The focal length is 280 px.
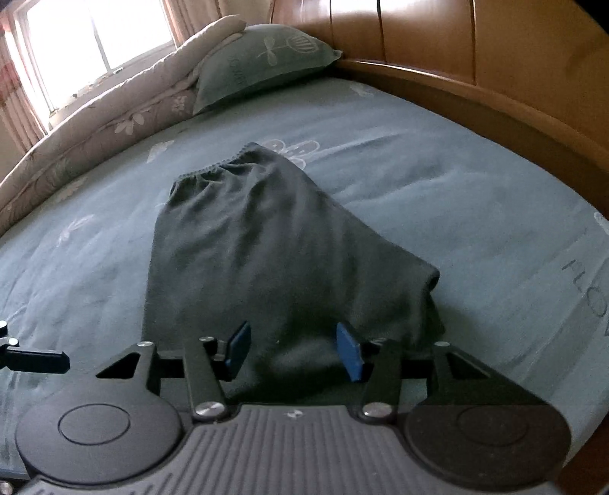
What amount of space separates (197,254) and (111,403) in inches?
7.34

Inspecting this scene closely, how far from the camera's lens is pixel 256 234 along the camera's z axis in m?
0.222

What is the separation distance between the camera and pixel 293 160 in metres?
0.346

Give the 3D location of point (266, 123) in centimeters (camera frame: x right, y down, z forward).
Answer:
(-5.8, -26.6, 49.6)

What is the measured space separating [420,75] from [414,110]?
71 millimetres

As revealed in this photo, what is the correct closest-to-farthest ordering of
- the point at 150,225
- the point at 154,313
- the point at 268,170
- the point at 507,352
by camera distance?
the point at 507,352 < the point at 154,313 < the point at 268,170 < the point at 150,225

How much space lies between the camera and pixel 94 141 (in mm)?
714

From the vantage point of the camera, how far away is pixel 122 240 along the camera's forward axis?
32.1cm

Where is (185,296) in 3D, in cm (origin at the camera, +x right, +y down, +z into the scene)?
(-8.4, 2.6, 20.2)

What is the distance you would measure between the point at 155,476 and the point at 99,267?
0.341 m

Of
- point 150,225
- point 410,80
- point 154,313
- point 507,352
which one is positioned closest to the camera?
point 507,352

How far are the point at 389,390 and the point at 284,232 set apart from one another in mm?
163

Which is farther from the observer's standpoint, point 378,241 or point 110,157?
point 110,157

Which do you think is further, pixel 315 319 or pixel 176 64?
pixel 176 64

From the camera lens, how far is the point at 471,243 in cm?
18.8

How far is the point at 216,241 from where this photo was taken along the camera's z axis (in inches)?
9.15

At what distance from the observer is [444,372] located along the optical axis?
0.225ft

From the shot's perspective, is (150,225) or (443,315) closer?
(443,315)

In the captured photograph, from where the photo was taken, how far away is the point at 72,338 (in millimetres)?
221

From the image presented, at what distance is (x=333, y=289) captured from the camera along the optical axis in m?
0.172

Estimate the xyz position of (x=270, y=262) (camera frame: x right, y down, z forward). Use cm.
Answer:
(-1.8, 0.0, 19.9)

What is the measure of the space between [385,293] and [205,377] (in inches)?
4.60

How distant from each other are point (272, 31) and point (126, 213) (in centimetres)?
70.4
